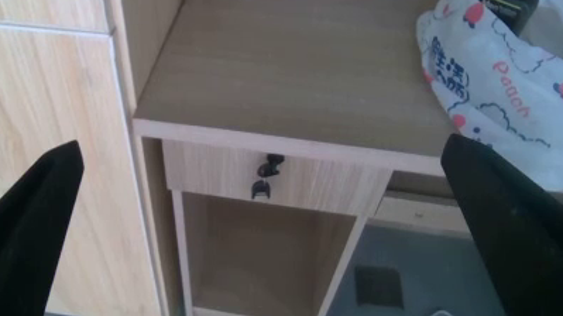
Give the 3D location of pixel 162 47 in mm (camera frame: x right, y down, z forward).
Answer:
(-158, -146, 605)

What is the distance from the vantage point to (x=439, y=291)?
1.139 m

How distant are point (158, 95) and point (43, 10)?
0.163 meters

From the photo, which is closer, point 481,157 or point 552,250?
point 552,250

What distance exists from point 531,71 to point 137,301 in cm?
71.3

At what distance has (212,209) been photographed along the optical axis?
107.8 cm

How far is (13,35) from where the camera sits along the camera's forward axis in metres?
0.438

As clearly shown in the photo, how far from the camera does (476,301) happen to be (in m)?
1.136

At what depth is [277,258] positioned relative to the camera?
102.4 cm

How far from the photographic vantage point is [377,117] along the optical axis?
1.844 feet

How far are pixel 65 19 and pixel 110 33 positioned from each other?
0.044 m

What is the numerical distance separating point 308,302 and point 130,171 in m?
0.547

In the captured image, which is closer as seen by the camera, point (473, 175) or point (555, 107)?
point (473, 175)

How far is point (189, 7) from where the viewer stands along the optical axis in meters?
0.671

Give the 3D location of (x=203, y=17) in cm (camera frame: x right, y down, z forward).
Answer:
(-11.2, -19.9, 65.9)

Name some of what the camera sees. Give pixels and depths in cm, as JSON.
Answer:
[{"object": "bag", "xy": [556, 95], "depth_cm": 48.5}]

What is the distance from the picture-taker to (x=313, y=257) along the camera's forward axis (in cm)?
103.6

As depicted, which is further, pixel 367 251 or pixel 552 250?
pixel 367 251
